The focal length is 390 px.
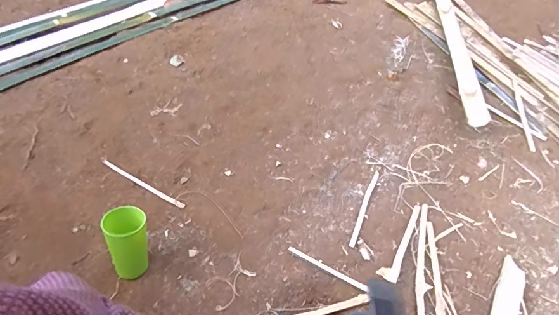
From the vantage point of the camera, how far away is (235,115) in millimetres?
1071

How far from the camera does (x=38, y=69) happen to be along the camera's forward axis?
3.670 ft

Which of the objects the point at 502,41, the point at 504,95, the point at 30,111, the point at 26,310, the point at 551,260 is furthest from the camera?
the point at 502,41

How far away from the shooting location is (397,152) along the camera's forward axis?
1007 mm

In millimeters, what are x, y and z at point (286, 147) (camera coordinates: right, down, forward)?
(17, -27, 1009)

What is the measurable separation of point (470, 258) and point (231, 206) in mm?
522

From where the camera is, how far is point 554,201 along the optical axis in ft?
3.049

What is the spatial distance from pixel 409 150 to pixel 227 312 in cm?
60.3

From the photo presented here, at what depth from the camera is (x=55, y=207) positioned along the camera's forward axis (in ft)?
2.833

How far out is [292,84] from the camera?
3.797ft

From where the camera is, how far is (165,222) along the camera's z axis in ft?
2.808

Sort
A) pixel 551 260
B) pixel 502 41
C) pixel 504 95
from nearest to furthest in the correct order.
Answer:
1. pixel 551 260
2. pixel 504 95
3. pixel 502 41

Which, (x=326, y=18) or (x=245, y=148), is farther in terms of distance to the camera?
(x=326, y=18)

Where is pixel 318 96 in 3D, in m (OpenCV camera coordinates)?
(0.112, -0.176, 1.124)

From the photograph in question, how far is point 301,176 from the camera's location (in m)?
0.945

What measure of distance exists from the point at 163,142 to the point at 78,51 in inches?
18.71

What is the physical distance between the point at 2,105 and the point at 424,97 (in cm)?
116.4

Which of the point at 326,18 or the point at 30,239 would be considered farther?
the point at 326,18

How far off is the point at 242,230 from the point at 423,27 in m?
1.041

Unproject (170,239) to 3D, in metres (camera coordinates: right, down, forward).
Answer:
(-0.232, 0.173, 0.830)

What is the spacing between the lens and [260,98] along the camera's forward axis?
1121mm

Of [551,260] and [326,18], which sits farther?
[326,18]

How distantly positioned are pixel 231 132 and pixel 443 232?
0.565 metres
